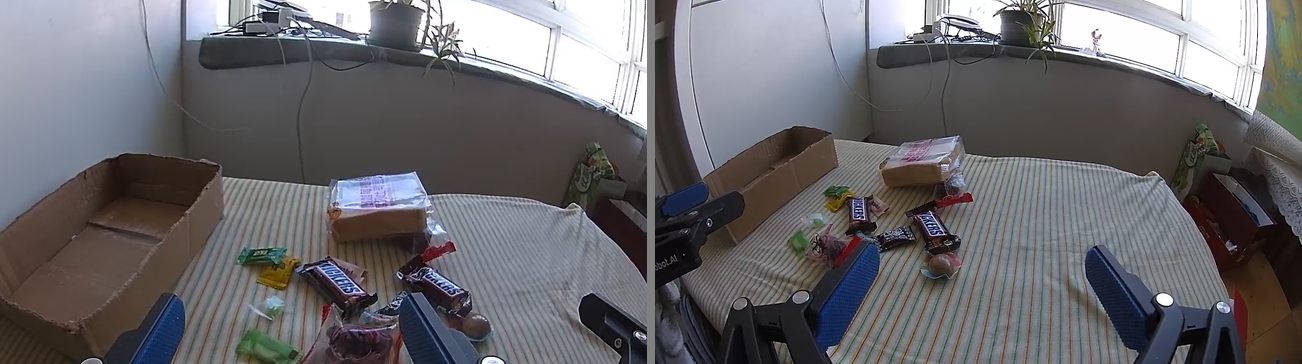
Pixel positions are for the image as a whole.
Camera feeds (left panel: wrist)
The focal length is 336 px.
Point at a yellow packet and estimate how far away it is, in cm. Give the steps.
Pixel: (280, 273)
Opposite edges: (269, 287), (286, 256)
Span in pixels = sqrt((286 - 269)**2 + (287 - 256)**2) = 35 px
Actual span ~ 3.4 cm
Depth = focal length * actual span / span in pixels = 336 * 3.4 / 35 = 32.6 cm
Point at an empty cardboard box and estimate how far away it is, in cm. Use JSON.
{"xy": [96, 249], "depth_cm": 31.5}
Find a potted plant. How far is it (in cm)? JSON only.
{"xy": [395, 15], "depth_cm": 65.5}
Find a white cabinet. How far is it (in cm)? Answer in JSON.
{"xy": [43, 63], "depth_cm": 28.8}
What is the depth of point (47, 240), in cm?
29.0
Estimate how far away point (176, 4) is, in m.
0.629
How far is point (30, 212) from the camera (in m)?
0.266
